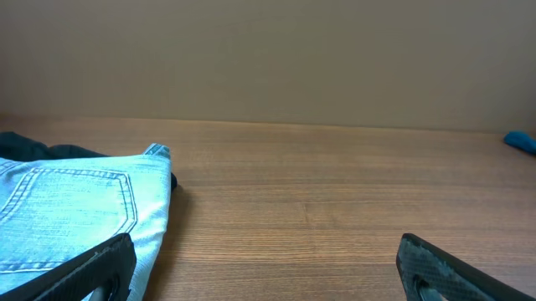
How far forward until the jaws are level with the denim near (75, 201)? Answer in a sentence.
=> Looking down the gripper's axis, the fingertips are behind the denim near (75, 201) by 0.154m.
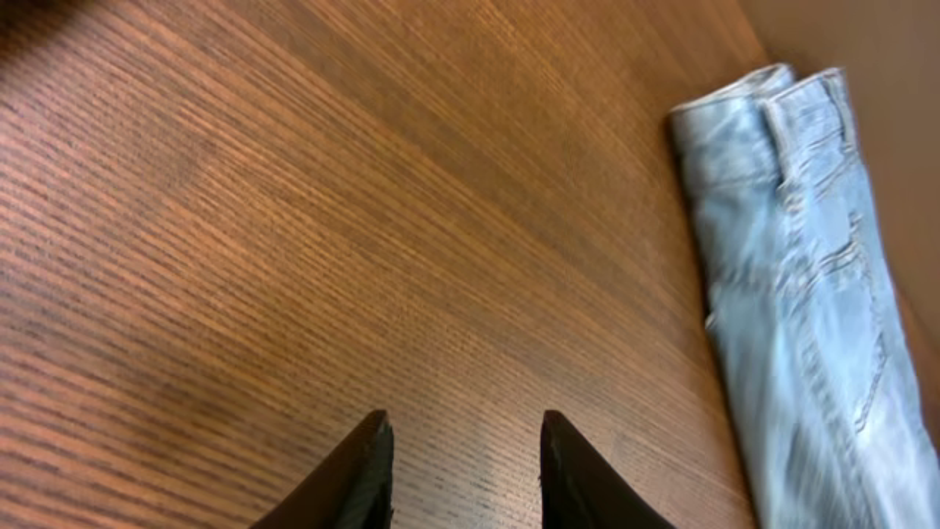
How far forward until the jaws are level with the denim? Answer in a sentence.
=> Looking down the gripper's axis, the fingertips are behind the denim by 0.110m.
